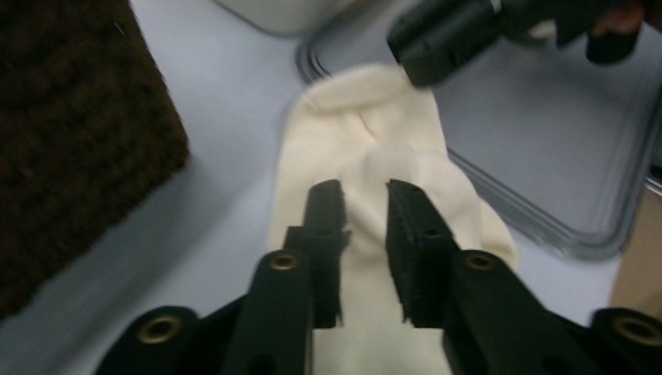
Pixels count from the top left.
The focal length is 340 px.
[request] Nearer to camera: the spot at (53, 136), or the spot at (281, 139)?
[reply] The closer one is the spot at (53, 136).
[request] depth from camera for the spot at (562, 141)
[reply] It's roughly 195 mm from the lens.
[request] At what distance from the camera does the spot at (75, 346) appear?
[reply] 121 mm.
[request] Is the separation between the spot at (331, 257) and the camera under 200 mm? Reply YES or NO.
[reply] YES.
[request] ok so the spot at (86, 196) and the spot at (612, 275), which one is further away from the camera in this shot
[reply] The spot at (612, 275), by depth.
